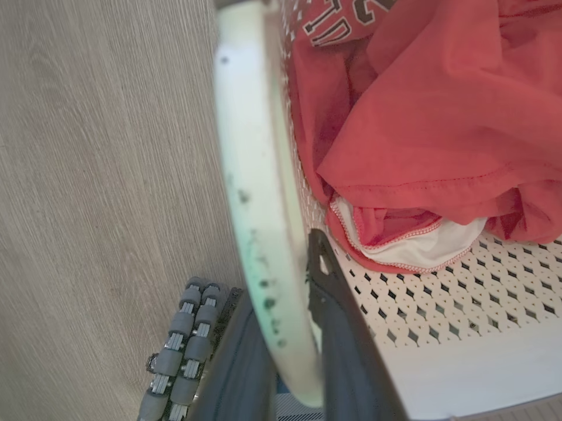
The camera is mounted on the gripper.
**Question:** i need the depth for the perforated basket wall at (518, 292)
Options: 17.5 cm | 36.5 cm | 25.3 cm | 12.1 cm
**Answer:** 17.5 cm

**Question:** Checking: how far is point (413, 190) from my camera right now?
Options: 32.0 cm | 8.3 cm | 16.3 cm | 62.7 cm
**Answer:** 16.3 cm

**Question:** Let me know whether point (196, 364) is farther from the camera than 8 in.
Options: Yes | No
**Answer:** Yes

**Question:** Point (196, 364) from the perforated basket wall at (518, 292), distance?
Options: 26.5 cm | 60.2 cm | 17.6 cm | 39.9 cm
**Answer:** 26.5 cm

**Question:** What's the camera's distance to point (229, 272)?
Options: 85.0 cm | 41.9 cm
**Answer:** 41.9 cm

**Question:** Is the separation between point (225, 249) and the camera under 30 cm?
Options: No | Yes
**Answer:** No

